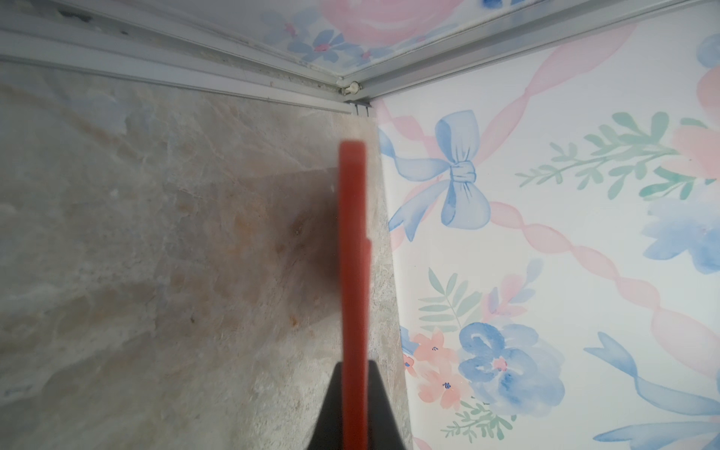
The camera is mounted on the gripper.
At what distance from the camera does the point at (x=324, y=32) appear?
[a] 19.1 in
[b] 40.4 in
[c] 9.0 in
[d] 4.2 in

c

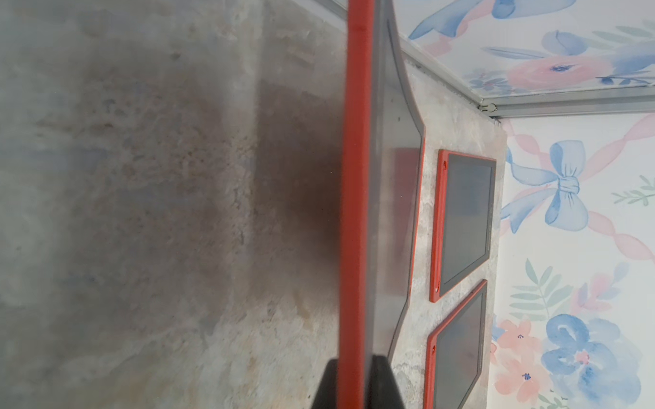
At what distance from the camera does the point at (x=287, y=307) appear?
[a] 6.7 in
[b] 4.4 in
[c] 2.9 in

a

